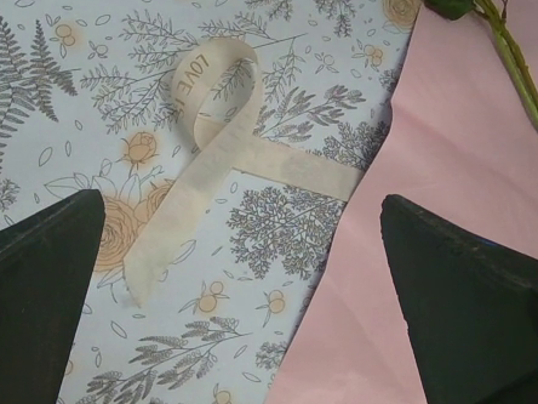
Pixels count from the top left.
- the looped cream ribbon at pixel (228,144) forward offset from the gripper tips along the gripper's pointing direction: 11.0 centimetres
